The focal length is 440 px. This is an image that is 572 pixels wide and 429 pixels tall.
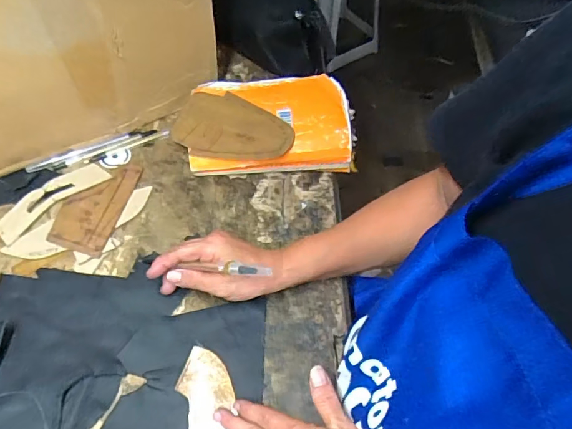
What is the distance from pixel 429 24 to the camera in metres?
1.977

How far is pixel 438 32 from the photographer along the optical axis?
6.536 ft

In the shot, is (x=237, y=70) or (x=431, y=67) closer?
(x=237, y=70)

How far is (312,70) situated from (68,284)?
1.544 feet

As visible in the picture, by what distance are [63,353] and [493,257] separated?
383 mm

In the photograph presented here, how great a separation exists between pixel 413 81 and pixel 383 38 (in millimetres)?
228

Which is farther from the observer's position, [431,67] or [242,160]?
[431,67]

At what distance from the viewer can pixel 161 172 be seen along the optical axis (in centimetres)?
56.2

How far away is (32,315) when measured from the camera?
43.7 cm

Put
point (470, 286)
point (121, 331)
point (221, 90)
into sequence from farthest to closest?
point (221, 90) → point (121, 331) → point (470, 286)

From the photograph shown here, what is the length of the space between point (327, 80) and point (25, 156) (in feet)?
1.287

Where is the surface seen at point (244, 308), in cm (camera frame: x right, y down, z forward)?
(-4.3, 9.7, 45.2)

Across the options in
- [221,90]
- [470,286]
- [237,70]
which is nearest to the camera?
[470,286]

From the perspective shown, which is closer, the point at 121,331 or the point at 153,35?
the point at 121,331

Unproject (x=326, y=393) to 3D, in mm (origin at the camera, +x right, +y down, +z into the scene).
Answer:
(32, 141, 344)

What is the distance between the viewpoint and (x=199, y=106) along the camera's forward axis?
0.574 m

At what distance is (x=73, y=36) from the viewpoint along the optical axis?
458 millimetres

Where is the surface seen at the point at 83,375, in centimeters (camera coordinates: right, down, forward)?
(-18.6, 14.9, 40.3)

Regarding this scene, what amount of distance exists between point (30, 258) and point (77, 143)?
0.538ft

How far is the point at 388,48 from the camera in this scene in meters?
1.925

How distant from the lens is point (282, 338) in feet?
1.432

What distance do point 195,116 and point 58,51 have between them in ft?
0.554

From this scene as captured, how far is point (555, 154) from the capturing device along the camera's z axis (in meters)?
0.218
